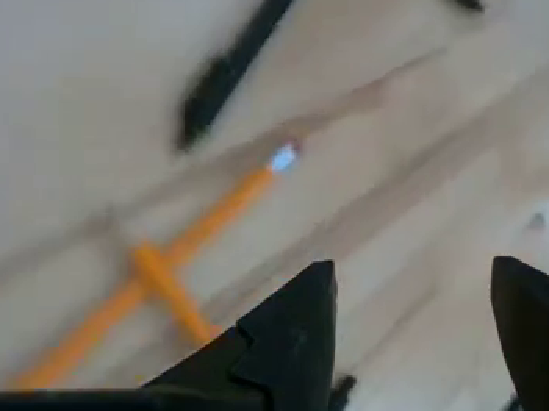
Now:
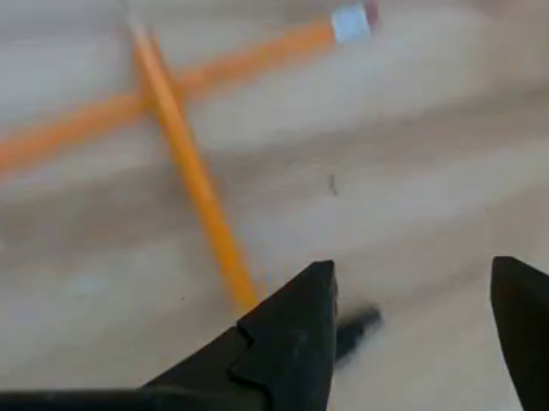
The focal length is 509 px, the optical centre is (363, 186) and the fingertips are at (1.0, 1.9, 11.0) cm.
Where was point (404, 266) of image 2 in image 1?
[362, 332]
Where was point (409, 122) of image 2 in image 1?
[339, 221]
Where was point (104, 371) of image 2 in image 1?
out of view
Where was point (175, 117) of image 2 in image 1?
[173, 288]
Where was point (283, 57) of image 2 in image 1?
[237, 205]
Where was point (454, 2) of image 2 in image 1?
[350, 111]
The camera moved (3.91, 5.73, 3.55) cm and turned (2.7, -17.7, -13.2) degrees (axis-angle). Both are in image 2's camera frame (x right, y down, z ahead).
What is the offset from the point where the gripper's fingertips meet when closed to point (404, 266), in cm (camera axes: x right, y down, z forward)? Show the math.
Match in image 1: (362, 332)
Lens distortion: small
Corrected for the turn = (362, 332) rotated by (-2.7, 17.7, 13.2) degrees = (485, 379)
Disparity in y = 379 - 266 = 113 px
Pixels from centre = 379 - 186 = 193 px
Depth = (focal length · move down - pixels from centre · move ahead) / disparity = (509 · 5.73 - 193 · 3.55) / 113 = (2916.57 - 685.15) / 113 = 2231.42 / 113 = 19.7 cm
Right of the camera = (x - centre x) · depth / focal length = (404 - 363) · 19.7 / 509 = 1.6 cm
Down from the camera = (y - centre y) · depth / focal length = (266 - 186) · 19.7 / 509 = 3.1 cm
From the fingertips = (right, down, depth) - fingertips = (1.6, 3.1, 19.7) - (1.0, 1.9, 11.0) = (0.6, 1.2, 8.7) cm
Is that point where the fingertips would close? no
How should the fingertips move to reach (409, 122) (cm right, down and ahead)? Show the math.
Match in image 1: (339, 221)
Lens distortion: small
Corrected for the turn = (339, 221) rotated by (-2.7, 17.7, 13.2) degrees = (488, 259)
Disparity in y = 259 - 122 = 137 px
Pixels from centre = 259 - 186 = 73 px
Depth = (focal length · move down - pixels from centre · move ahead) / disparity = (509 · 5.73 - 73 · 3.55) / 137 = (2916.57 - 259.15) / 137 = 2657.42 / 137 = 19.4 cm
Right of the camera = (x - centre x) · depth / focal length = (409 - 363) · 19.4 / 509 = 1.8 cm
Down from the camera = (y - centre y) · depth / focal length = (122 - 186) · 19.4 / 509 = -2.4 cm
From the fingertips = (right, down, depth) - fingertips = (1.8, -2.4, 19.4) - (1.0, 1.9, 11.0) = (0.8, -4.3, 8.4) cm
Is that point where the fingertips would close? no
